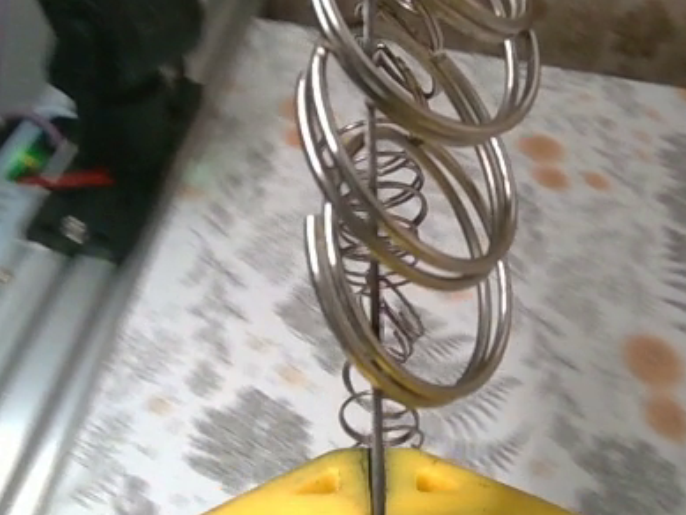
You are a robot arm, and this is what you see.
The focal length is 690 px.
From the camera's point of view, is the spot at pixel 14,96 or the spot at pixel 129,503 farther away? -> The spot at pixel 14,96.
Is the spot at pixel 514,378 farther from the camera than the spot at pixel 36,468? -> Yes.
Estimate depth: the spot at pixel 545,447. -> 376 millimeters.
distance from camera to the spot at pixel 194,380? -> 382 millimeters.
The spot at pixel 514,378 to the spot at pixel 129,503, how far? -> 218 millimeters.
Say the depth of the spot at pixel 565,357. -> 420 millimeters.
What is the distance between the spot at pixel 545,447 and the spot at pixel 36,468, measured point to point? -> 261 millimeters.
